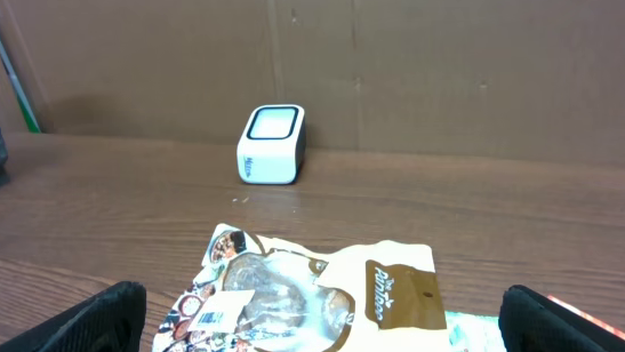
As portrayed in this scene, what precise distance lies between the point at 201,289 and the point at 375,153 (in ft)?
1.263

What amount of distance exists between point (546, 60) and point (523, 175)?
0.163 meters

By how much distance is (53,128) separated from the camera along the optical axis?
3.075ft

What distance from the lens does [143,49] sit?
731 millimetres

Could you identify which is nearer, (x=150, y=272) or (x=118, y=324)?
(x=118, y=324)

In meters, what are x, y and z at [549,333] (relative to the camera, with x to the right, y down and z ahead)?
(0.048, 0.032, 0.074)

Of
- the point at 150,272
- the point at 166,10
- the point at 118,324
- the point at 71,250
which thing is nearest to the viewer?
the point at 118,324

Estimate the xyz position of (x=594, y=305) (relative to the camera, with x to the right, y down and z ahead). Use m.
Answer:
(0.241, 0.111, 0.309)

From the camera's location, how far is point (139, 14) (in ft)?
2.286

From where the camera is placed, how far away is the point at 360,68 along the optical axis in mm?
592

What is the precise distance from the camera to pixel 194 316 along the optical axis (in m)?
0.313

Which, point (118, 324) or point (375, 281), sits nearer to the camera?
point (118, 324)

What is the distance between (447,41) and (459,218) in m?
0.263

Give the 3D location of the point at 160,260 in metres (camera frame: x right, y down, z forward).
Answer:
(-0.171, 0.095, 0.425)

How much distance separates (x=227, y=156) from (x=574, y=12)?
56.7cm

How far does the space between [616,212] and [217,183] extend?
0.533 meters

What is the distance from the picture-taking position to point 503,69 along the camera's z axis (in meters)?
0.519

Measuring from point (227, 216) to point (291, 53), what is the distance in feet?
0.983

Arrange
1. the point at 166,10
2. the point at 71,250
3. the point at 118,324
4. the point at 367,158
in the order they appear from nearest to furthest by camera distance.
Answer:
the point at 118,324 → the point at 71,250 → the point at 367,158 → the point at 166,10

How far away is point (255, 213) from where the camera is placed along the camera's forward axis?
0.495 m

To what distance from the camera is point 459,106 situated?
0.564 m

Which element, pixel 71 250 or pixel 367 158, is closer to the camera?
pixel 71 250

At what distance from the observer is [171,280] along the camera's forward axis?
391mm
